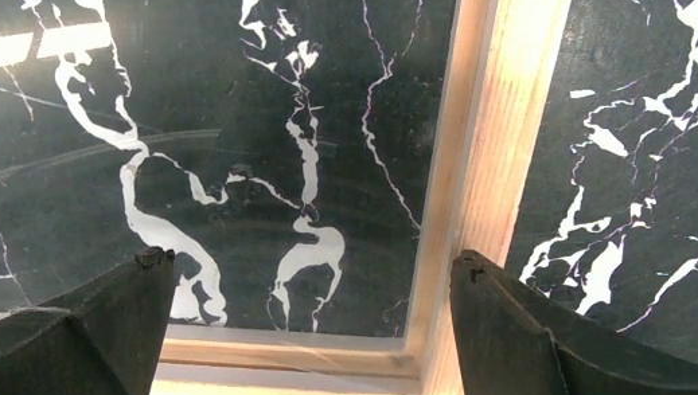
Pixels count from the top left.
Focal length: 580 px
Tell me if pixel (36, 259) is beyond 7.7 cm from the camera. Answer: Yes.
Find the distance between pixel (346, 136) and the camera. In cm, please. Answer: 15.7
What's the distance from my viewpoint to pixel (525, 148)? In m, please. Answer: 0.139
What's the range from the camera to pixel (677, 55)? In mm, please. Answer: 145
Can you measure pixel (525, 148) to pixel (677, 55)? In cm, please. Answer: 4.6
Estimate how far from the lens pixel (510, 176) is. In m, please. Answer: 0.144
